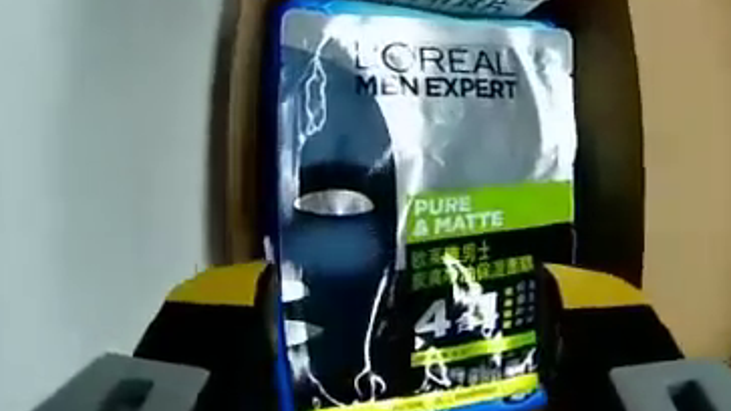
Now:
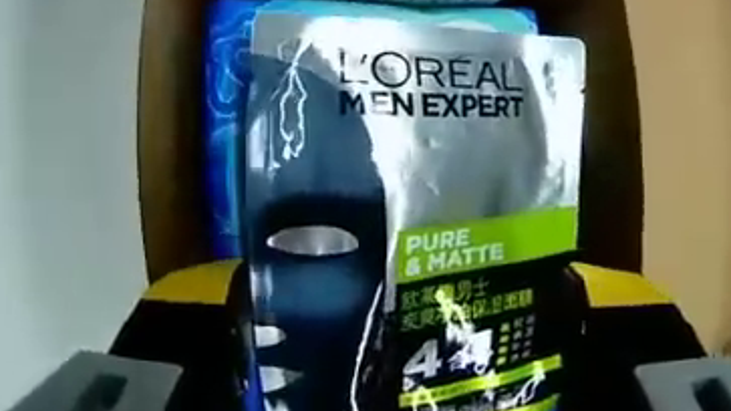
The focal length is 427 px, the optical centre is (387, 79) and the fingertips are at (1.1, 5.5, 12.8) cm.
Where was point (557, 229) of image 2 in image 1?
[553, 200]
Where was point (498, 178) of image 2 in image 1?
[496, 152]
